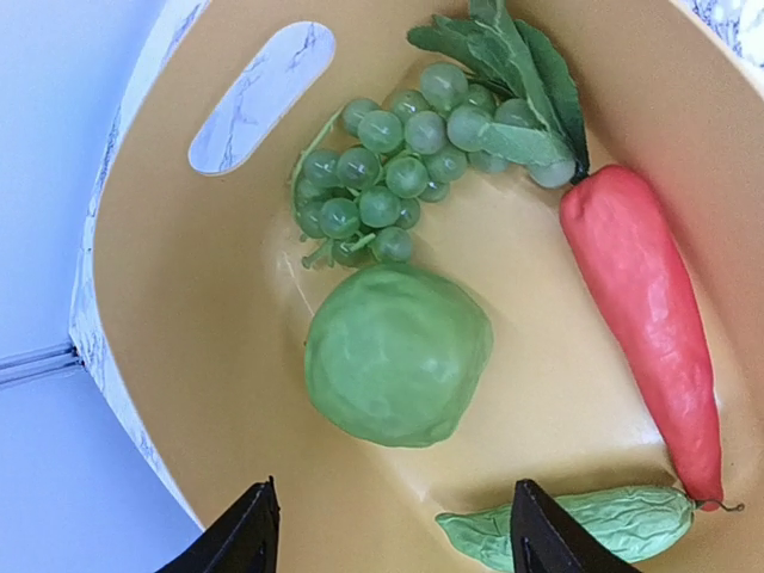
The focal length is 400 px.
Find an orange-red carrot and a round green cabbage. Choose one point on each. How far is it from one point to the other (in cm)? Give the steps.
Orange-red carrot: at (645, 322), depth ≈ 12.7 cm
Round green cabbage: at (398, 355), depth ≈ 13.4 cm
Difference across the image ≈ 9.1 cm
Depth difference = 13.4 − 12.7 = 0.7 cm
Total distance = √(difference across the image² + depth difference²) = √(9.1² + 0.7²) = 9.1 cm
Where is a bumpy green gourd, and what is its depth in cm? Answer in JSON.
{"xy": [633, 521], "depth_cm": 13.7}
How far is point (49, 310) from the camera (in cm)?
41.4
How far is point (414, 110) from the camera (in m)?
0.155
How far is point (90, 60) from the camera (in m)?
0.278
